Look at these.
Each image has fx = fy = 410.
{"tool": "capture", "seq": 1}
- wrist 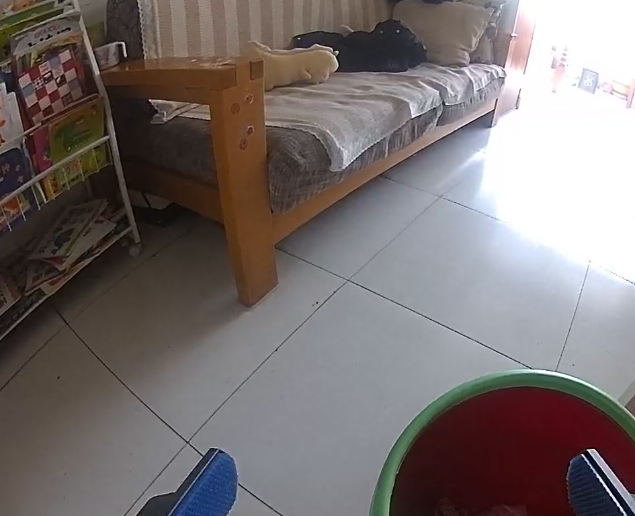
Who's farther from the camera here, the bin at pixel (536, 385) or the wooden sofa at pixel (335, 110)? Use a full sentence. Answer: Comparing the wooden sofa at pixel (335, 110) and the bin at pixel (536, 385), the more distant object is the wooden sofa.
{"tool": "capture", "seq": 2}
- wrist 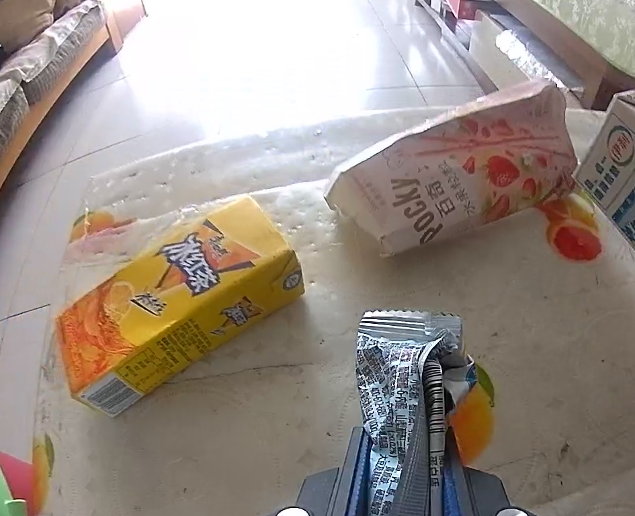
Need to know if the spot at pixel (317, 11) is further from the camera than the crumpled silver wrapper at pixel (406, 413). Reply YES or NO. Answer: YES
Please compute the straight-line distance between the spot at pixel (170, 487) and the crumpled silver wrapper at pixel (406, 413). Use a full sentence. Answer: The distance from the spot at pixel (170, 487) to the crumpled silver wrapper at pixel (406, 413) is 0.141m.
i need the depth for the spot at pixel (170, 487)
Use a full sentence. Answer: By my estimate, the spot at pixel (170, 487) is 0.170m from the camera.
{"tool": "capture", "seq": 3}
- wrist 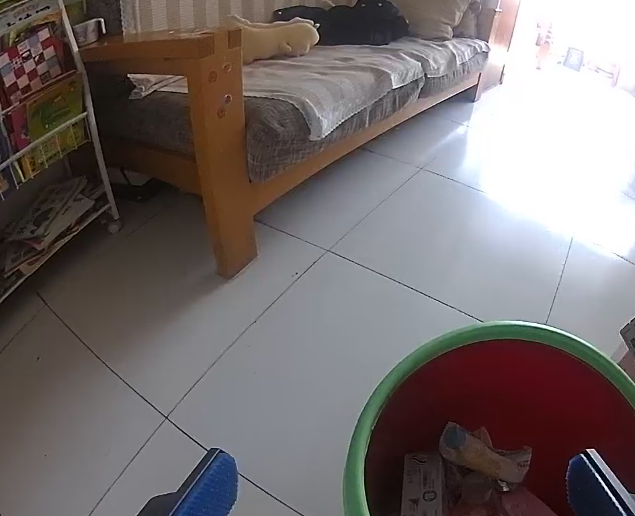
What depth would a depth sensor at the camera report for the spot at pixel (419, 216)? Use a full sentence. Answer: In this image, the depth of the spot at pixel (419, 216) is roughly 1.235m.
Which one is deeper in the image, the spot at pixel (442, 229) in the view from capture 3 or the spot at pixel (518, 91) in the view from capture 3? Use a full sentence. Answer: Between the spot at pixel (518, 91) in the view from capture 3 and the spot at pixel (442, 229) in the view from capture 3, the greater distance from the camera belongs to the spot at pixel (518, 91) in the view from capture 3.
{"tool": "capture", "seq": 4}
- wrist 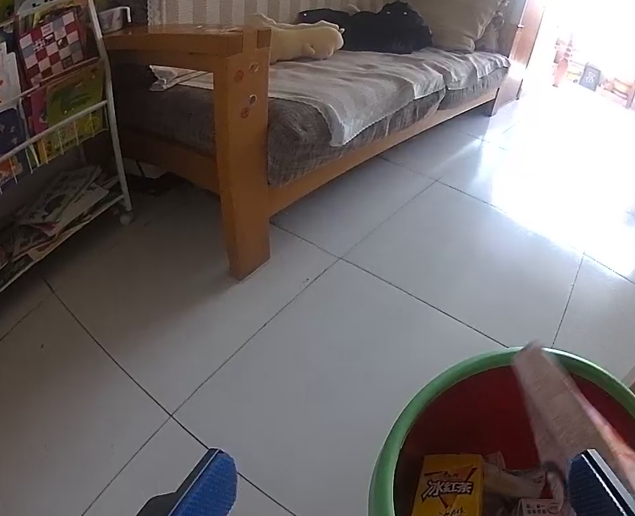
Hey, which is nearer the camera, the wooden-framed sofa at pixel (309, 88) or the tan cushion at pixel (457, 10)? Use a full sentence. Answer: Of the wooden-framed sofa at pixel (309, 88) and the tan cushion at pixel (457, 10), the lower depth value goes to the wooden-framed sofa.
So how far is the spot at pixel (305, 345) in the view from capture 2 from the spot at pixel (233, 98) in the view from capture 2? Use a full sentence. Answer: A straight line from the spot at pixel (305, 345) in the view from capture 2 to the spot at pixel (233, 98) in the view from capture 2 would be 1.220m long.
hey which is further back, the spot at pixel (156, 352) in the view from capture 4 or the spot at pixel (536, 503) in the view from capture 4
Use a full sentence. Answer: Comparing the spot at pixel (156, 352) in the view from capture 4 with the spot at pixel (536, 503) in the view from capture 4, the object at greater depth is the spot at pixel (156, 352) in the view from capture 4.
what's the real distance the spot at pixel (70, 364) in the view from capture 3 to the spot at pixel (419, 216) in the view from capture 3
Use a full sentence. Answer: A straight line from the spot at pixel (70, 364) in the view from capture 3 to the spot at pixel (419, 216) in the view from capture 3 would be 1.051m long.
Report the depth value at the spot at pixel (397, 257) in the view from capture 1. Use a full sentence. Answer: The spot at pixel (397, 257) in the view from capture 1 appears at a camera distance of 1.190m.
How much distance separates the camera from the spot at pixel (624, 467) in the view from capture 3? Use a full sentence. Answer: The z-distance from the camera to the spot at pixel (624, 467) in the view from capture 3 is 0.226m.
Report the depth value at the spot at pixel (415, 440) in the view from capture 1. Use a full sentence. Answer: The camera is separated from the spot at pixel (415, 440) in the view from capture 1 by 0.273m.
